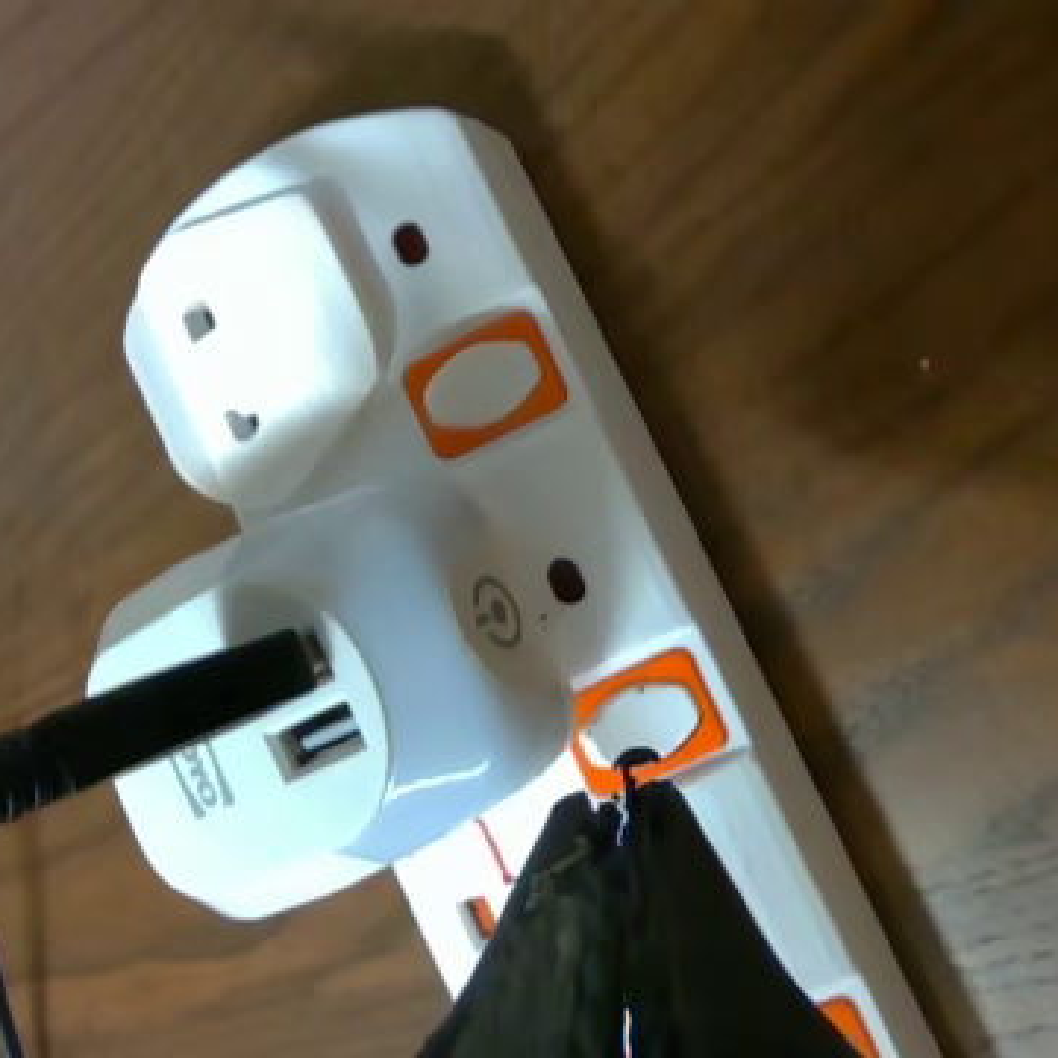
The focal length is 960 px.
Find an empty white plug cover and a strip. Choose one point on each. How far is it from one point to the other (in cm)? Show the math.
Empty white plug cover: at (260, 324), depth ≈ 15.1 cm
Strip: at (509, 504), depth ≈ 14.3 cm
Difference in the image plane ≈ 5.0 cm
Depth difference = 15.1 − 14.3 = 0.8 cm
Straight-line distance = √(difference in the image plane² + depth difference²) = √(5.0² + 0.8²) = 5.1 cm
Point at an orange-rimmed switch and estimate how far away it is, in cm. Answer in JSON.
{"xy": [645, 715], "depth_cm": 14.0}
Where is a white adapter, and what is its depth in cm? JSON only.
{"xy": [339, 715], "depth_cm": 12.2}
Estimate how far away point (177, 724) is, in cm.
10.1
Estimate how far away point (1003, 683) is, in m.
0.140
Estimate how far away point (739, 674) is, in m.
0.146
